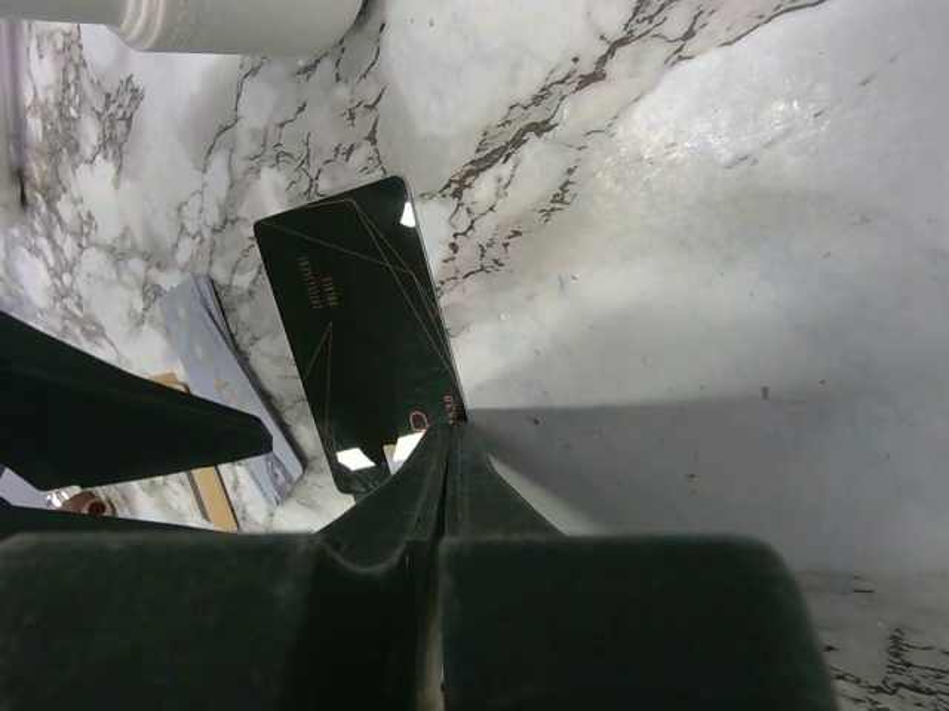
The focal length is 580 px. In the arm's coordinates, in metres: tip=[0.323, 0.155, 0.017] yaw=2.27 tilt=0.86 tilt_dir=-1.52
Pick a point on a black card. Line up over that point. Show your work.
Black card: at (344, 255)
Spot straight below the gripper: (468, 428)
Offset right in the image ≈ -0.039 m
Offset up in the image ≈ 0.041 m
Image right, in the arm's axes = (cos(yaw), sin(yaw)) = (cos(2.27), sin(2.27)) = (-0.644, 0.765)
Image up, in the arm's axes = (-sin(yaw), cos(yaw)) = (-0.765, -0.644)
Move = offset right × image right + offset up × image up = -0.039 × (-0.644, 0.765) + 0.041 × (-0.765, -0.644) = (-0.006, -0.056) m
Goal = tip + move = (0.323, 0.155) + (-0.006, -0.056) = (0.317, 0.099) m
Length of the move = √((-0.006)² + (-0.056)²) = 0.056 m
Already lined up (within 0.02 m)? 0.056 ≥ 0.02, so no
